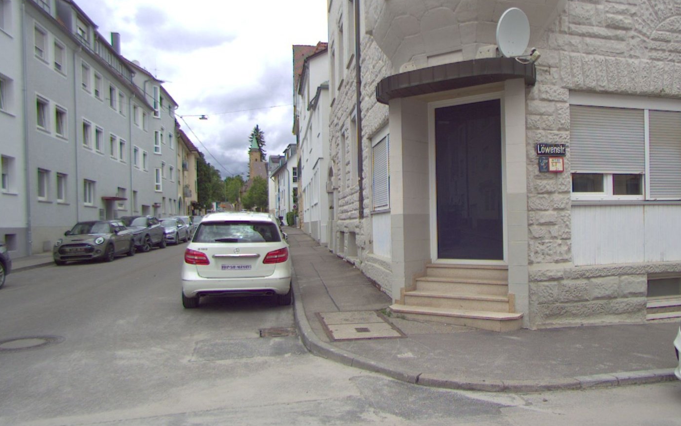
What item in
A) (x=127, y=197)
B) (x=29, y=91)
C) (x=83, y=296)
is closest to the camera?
(x=83, y=296)

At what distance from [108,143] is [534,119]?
95.5ft

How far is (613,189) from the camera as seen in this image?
731 centimetres

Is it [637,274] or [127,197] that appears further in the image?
[127,197]

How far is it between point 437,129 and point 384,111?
864 millimetres

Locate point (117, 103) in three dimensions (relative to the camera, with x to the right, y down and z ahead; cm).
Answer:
(-1396, -662, 3203)

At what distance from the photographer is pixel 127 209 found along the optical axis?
32.8 metres

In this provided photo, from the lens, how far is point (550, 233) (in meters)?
6.45

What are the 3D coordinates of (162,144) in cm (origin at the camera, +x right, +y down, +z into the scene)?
(-1535, -574, 4352)

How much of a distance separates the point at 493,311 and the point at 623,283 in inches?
81.8

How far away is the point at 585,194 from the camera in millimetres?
6740

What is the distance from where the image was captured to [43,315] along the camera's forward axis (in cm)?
764

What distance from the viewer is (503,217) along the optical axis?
6.25m

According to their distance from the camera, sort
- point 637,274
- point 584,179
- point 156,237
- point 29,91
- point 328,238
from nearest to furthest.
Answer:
point 637,274, point 584,179, point 328,238, point 29,91, point 156,237

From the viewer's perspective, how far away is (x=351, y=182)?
12.0 m

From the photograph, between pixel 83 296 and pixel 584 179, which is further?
pixel 83 296

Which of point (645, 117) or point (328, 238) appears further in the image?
point (328, 238)

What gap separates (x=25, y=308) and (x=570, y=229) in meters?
8.63

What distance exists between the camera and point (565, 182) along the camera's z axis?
21.3 ft

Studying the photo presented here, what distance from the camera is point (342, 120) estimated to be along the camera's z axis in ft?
43.9

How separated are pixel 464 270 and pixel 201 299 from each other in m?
4.69

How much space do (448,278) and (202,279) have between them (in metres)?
3.73

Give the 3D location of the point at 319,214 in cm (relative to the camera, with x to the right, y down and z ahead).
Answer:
(-89, 7, 2155)
